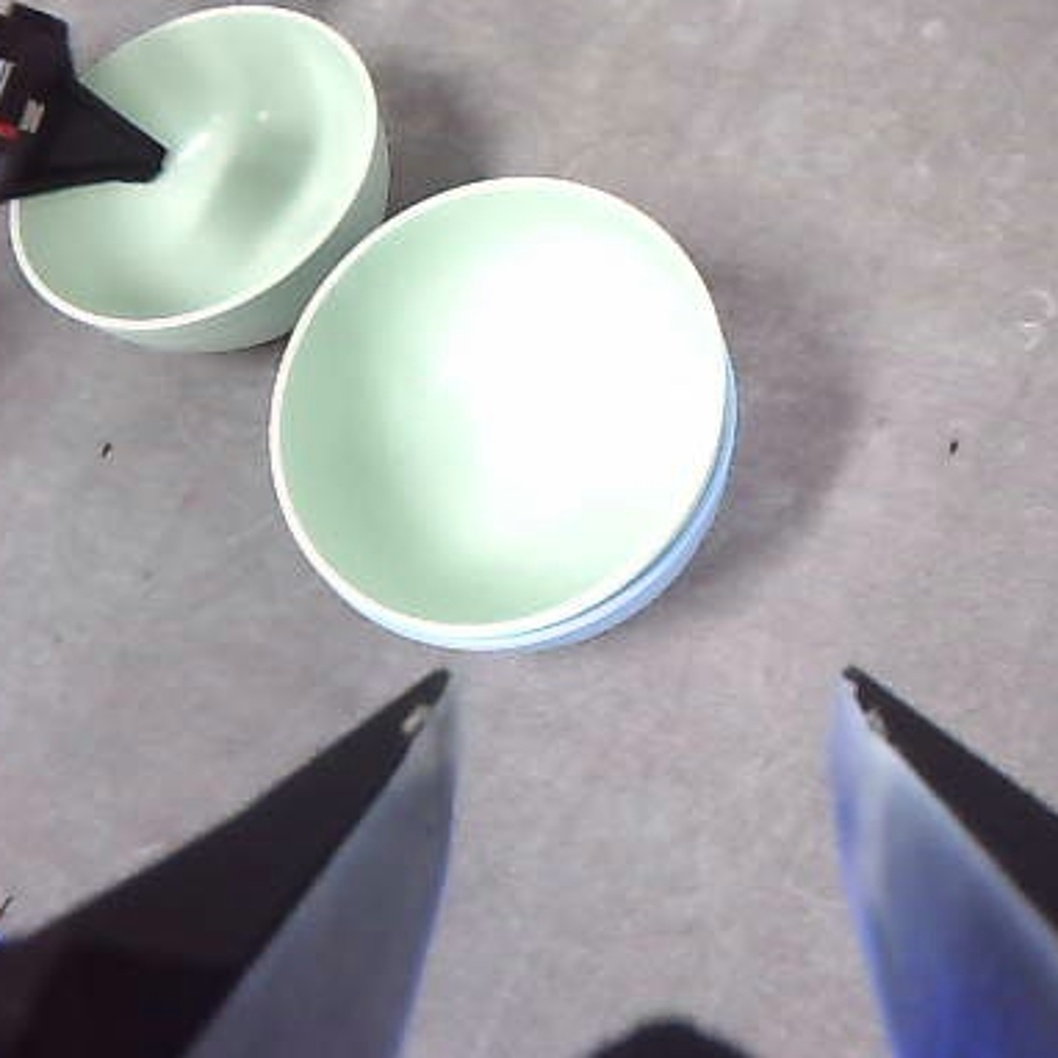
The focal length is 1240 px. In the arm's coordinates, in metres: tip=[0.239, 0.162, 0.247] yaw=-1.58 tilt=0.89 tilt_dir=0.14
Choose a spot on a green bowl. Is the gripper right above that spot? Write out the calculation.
Green bowl: at (499, 408)
Spot straight below the gripper: (795, 972)
Error right in the image ≈ -0.085 m
Error up in the image ≈ 0.170 m
Image right, in the arm's axes = (cos(yaw), sin(yaw)) = (cos(-1.58), sin(-1.58)) = (-0.009, -1.000)
Image up, in the arm's axes = (-sin(yaw), cos(yaw)) = (1.000, -0.009)
Move = error right × image right + error up × image up = -0.085 × (-0.009, -1.000) + 0.170 × (1.000, -0.009) = (0.171, 0.083) m
Goal = tip + move = (0.239, 0.162) + (0.171, 0.083) = (0.410, 0.245) m
Length of the move = √(0.171² + 0.083²) = 0.190 m
Lined up (within 0.02 m)? 0.190 ≥ 0.02, so no
